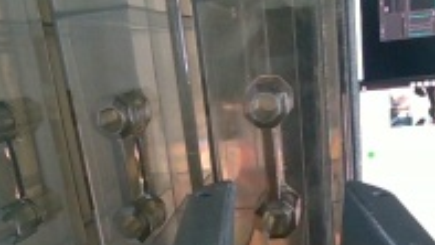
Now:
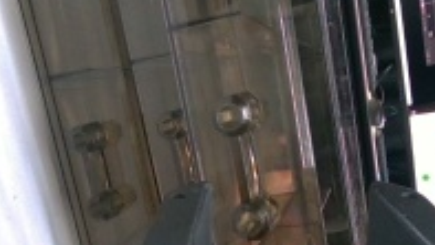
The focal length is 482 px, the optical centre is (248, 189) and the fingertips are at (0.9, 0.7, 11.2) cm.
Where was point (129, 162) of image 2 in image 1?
[50, 159]
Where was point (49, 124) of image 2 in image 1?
out of view
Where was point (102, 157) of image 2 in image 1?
[10, 153]
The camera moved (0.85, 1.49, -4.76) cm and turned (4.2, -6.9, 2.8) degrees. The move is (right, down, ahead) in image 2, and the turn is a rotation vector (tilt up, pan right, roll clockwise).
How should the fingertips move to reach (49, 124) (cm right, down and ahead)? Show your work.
Match in image 1: out of view, so can't triangulate
Depth ≈ 17.6 cm
Right of the camera = (x − centre x) × depth / focal length = (49 − 248) × 17.6 / 482 = -7.3 cm
Down from the camera = (y − centre y) × depth / focal length = (124 − 189) × 17.6 / 482 = -2.4 cm
Offset = (right, down, depth) − fingertips = (-7.3, -2.4, 17.6) − (0.9, 0.7, 11.2) = (-8.2, -3.1, 6.4) cm
Between the fingers? no
